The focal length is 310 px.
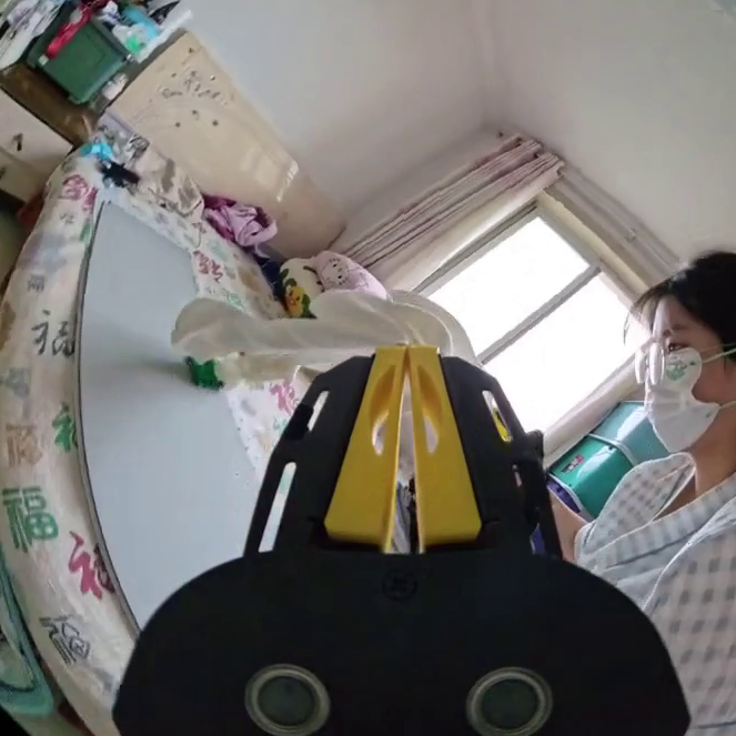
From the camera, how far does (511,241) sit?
7.585 ft

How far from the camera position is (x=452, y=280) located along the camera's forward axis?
2.427m

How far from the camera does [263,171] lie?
164.3cm

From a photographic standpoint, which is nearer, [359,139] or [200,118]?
[200,118]

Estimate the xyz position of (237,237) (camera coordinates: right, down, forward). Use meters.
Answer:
(-0.781, -0.737, 1.636)

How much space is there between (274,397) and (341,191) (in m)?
1.806

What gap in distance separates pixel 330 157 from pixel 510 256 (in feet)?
5.342

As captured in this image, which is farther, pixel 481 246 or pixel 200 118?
pixel 481 246

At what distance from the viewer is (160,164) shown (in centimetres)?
109.9

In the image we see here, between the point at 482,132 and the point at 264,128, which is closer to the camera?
the point at 264,128

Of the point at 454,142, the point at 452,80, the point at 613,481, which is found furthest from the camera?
the point at 454,142

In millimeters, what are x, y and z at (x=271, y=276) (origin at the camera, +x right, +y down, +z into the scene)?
(-618, -558, 1866)

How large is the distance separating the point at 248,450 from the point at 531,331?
2.069 metres

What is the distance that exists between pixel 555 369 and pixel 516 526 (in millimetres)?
2325

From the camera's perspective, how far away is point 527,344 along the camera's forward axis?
2.098 metres

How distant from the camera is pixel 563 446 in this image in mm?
1589

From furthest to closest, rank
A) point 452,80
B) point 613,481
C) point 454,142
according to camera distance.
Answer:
point 454,142
point 452,80
point 613,481

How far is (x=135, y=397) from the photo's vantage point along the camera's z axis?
605mm

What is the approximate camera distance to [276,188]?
5.905 feet

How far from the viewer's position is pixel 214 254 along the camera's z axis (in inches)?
55.13

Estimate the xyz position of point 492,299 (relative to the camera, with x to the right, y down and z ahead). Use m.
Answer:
(0.975, -0.535, 2.272)

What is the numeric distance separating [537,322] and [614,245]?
0.879 meters

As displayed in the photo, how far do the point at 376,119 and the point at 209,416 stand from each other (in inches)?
84.76
